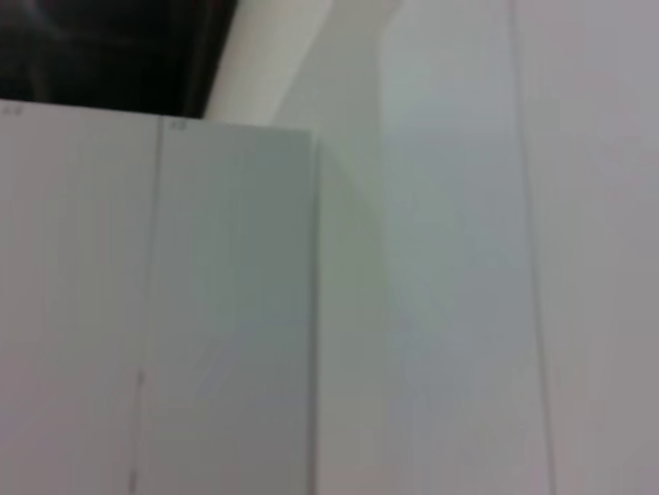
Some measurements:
the depth at the point at [493, 20]?
About 73 centimeters
What's the distance from my viewpoint to the point at [644, 459]?
About 50 centimeters
I want to know how far the point at [133, 91] is from the camera.
About 346 centimeters
Which lies at the greater depth: the point at [317, 41] or the point at [173, 15]?
The point at [173, 15]
If I'm looking through this camera, how far away is the point at [279, 204]?
About 136 centimeters
So how far away from us is the point at [257, 18] in this picture?
About 203 centimeters
Please compute the straight-line distance between the point at [279, 204] and the point at [317, 41].
About 37 centimeters
